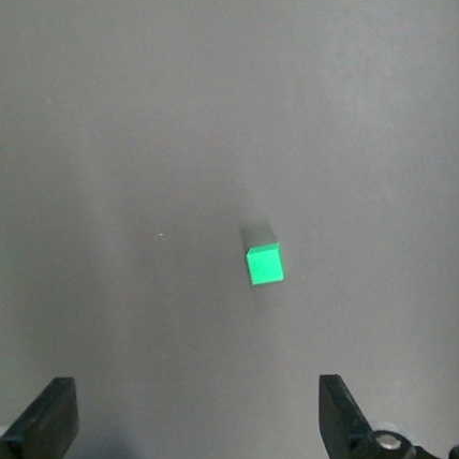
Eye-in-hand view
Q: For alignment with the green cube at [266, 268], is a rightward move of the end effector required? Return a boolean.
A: True
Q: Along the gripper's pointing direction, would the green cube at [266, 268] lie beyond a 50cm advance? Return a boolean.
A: False
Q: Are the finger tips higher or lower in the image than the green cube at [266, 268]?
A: Lower
